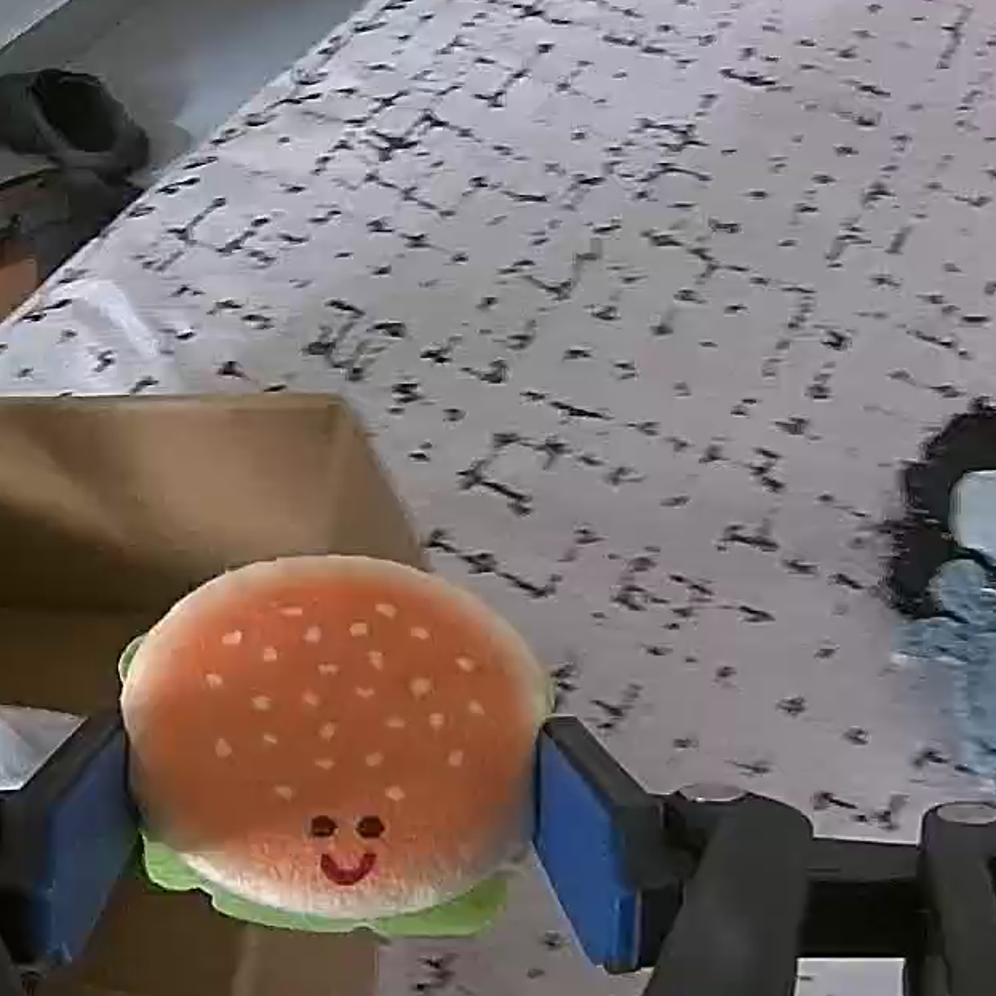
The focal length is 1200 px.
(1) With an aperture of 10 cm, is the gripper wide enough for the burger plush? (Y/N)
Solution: Y.
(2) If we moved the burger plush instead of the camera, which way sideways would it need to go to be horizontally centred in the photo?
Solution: Right.
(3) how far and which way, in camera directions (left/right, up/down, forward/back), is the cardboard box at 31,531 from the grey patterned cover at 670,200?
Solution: Left 21.4 cm; down 11.9 cm; back 11.3 cm.
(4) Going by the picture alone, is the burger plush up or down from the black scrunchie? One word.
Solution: Down.
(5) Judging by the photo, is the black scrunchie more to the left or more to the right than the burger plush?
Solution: Right.
